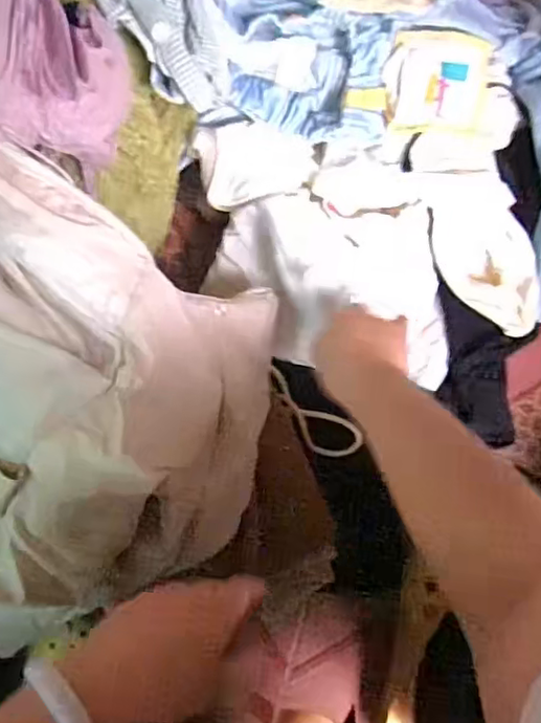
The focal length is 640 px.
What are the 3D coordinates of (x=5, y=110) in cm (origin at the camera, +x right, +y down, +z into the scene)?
(-19.4, -18.4, 46.9)

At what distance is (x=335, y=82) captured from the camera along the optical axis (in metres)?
0.612

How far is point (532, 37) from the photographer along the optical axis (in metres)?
0.616

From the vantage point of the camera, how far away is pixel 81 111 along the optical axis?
48.9 cm

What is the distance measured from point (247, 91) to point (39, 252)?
0.253m

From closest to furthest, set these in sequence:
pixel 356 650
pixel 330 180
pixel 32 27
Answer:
pixel 32 27 < pixel 330 180 < pixel 356 650

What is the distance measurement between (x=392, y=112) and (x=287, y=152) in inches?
4.26

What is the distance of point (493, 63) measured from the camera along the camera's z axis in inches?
23.82

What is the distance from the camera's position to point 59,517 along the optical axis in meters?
0.519

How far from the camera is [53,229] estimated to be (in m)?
0.485

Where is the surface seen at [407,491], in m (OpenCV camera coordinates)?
(0.088, 0.083, 0.413)

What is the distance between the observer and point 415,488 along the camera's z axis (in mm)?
411

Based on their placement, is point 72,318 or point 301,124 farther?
point 301,124

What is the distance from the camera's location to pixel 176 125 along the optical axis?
62.5 cm

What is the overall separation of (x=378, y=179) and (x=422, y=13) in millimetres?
149

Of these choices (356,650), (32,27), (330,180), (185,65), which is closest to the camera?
(32,27)

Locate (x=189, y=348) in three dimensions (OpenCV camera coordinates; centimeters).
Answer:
(-6.9, -1.2, 54.9)

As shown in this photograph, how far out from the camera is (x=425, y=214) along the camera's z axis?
2.138ft

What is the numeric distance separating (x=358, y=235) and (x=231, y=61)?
204 millimetres

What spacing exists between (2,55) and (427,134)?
0.370 meters

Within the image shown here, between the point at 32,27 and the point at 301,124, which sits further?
the point at 301,124

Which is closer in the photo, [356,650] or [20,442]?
[20,442]

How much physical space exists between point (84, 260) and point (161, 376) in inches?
4.34
